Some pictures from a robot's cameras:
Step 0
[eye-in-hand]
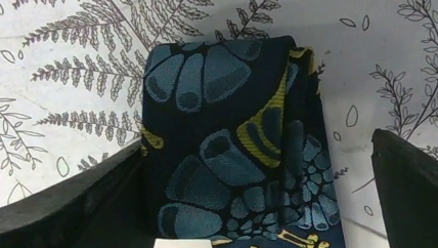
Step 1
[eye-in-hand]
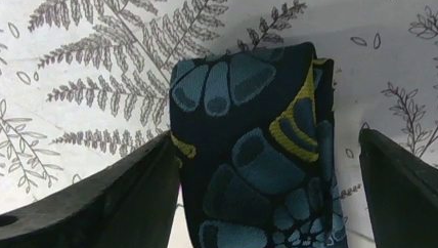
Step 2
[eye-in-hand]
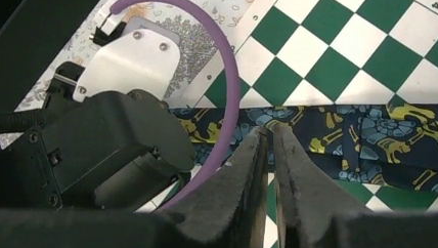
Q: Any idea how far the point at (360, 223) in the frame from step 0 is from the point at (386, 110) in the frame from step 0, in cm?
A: Roughly 5.2 centimetres.
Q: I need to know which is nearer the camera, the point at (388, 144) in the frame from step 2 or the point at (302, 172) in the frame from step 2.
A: The point at (302, 172) in the frame from step 2 is nearer the lens.
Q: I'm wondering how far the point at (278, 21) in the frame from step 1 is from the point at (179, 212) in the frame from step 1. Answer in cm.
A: I get 8.6 centimetres.
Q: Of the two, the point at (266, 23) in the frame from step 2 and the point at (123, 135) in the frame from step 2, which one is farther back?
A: The point at (266, 23) in the frame from step 2, by depth.
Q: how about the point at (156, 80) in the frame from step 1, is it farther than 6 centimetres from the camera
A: Yes.
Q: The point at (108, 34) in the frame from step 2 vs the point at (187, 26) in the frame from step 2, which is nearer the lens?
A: It looks like the point at (108, 34) in the frame from step 2 is nearer.
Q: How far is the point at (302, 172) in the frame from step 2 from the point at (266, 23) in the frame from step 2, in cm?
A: Around 33.7 centimetres, point to point.
